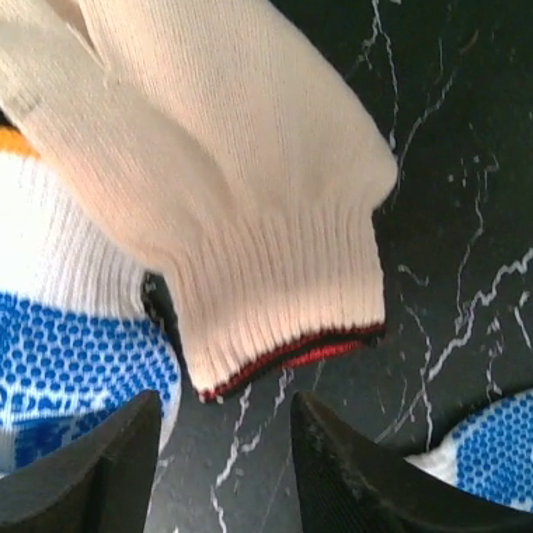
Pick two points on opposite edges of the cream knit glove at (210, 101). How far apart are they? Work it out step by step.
Physical size: about 8.1 cm
Edge pixels: (78, 201), (301, 34)
Size in the image = sqrt((301 - 78)^2 + (201 - 34)^2) = 279 px
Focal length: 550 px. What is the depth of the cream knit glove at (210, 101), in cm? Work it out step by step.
Distance from the camera = focal length * physical size / size in the image = 550 * 8.1 / 279 = 16.0 cm
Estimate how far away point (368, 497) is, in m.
0.08
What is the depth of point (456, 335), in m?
0.21
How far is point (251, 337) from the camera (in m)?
0.17
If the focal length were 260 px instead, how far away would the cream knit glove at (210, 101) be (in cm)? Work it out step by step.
Distance from the camera = focal length * physical size / size in the image = 260 * 8.1 / 279 = 7.5 cm
